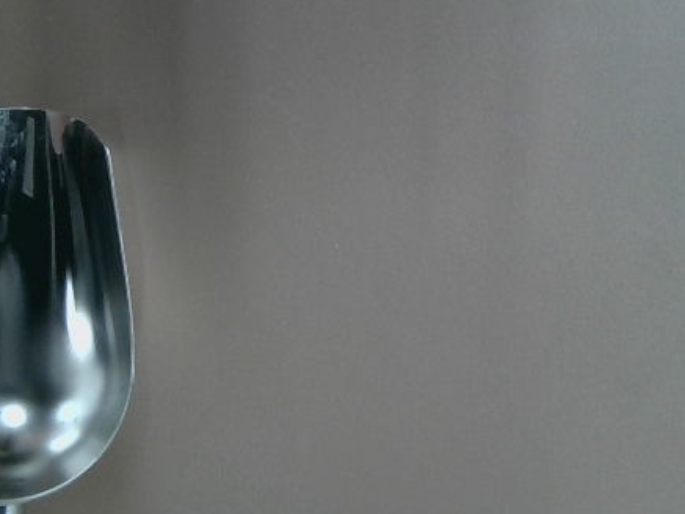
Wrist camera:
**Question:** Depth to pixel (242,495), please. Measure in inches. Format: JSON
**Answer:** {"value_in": 13}

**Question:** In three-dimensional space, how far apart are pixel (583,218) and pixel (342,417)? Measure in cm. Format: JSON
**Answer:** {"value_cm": 14}

